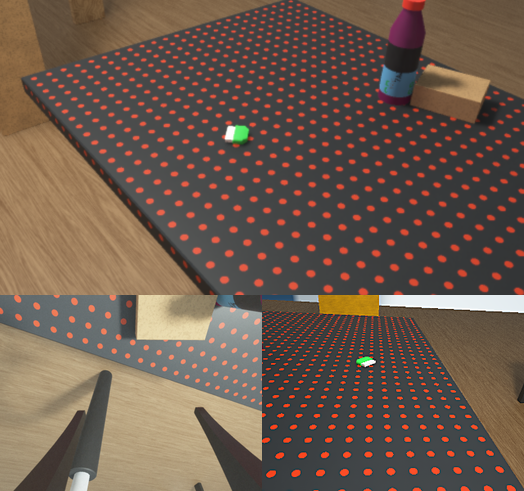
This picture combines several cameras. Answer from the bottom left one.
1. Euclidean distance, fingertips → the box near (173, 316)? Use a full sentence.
Distance from the claw tips to the box near (173, 316) is estimated at 13.8 cm.
